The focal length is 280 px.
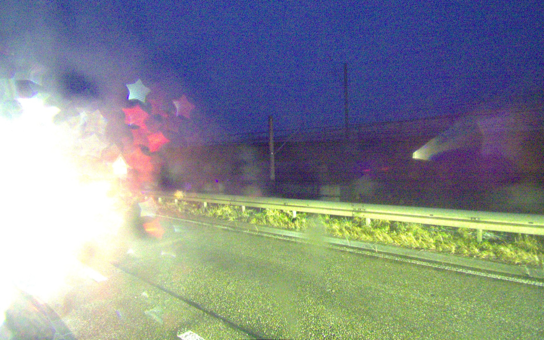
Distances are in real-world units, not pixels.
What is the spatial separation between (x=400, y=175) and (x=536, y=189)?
26.6 feet

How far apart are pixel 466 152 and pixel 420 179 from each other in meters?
8.06

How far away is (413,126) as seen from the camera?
22.4 meters

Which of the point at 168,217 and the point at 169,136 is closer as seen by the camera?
the point at 168,217

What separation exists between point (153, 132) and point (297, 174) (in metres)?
17.5

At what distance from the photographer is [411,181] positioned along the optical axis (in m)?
22.6

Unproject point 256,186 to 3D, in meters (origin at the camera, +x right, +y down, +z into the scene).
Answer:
(-1.47, 2.18, 35.53)

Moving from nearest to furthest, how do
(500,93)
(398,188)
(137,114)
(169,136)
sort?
(137,114) < (500,93) < (398,188) < (169,136)

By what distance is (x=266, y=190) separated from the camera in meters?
34.2

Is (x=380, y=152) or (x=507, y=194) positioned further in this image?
(x=507, y=194)

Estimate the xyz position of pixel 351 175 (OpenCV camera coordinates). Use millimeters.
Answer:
(7800, 597, 26284)

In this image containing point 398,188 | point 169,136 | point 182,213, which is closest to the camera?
point 182,213

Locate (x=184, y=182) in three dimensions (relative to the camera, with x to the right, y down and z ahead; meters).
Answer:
(-14.04, 2.14, 47.91)

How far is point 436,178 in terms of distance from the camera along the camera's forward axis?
21361mm

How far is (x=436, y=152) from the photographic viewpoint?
15.5 m

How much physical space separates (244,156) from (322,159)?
756cm

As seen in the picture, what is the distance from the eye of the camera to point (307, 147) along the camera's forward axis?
65.5 ft

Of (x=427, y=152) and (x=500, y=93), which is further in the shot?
(x=500, y=93)

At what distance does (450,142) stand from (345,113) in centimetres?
1160

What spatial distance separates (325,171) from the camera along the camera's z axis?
2148 centimetres

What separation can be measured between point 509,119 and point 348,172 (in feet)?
39.6

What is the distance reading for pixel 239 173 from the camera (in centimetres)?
3781

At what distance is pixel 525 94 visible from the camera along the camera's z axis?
17691 mm
